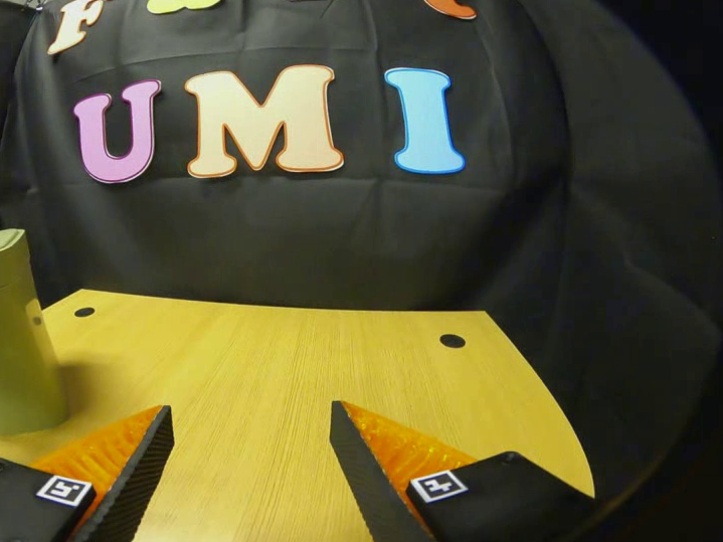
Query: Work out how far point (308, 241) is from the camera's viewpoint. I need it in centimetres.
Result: 68.0
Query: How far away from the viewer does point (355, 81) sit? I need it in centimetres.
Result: 61.2
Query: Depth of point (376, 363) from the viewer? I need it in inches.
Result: 19.6
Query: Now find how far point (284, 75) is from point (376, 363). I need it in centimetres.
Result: 65.9
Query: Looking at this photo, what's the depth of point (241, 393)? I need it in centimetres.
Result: 38.2
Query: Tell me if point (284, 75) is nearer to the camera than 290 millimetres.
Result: no
